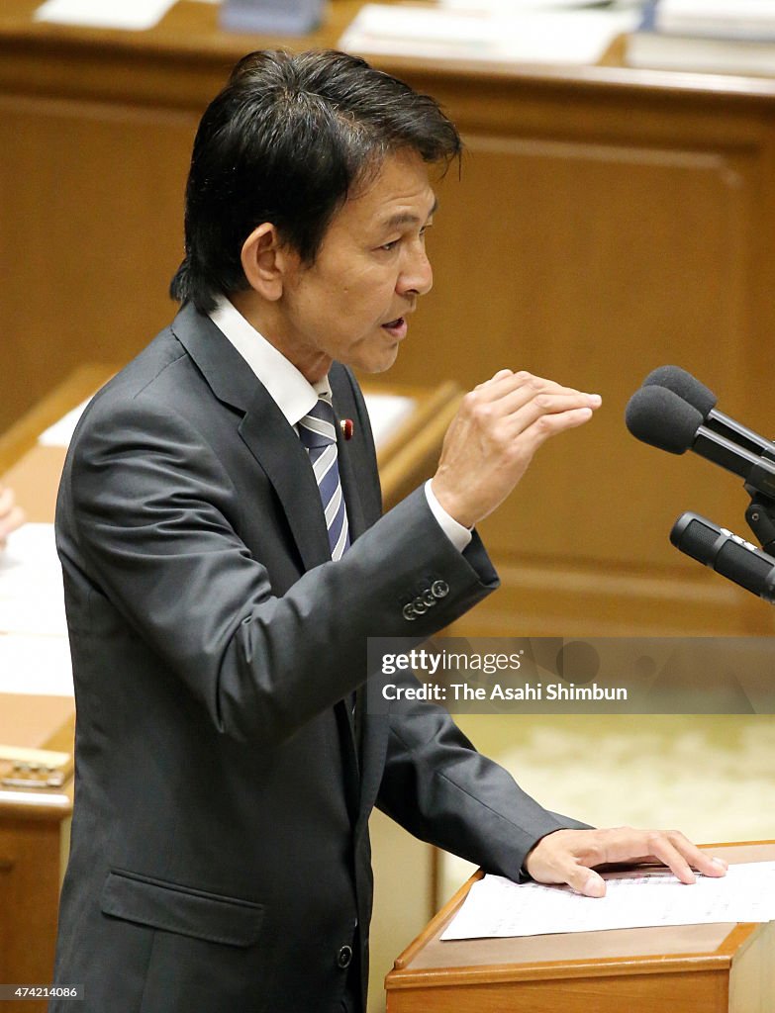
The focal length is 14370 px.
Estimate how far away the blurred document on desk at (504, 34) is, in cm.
1842.4
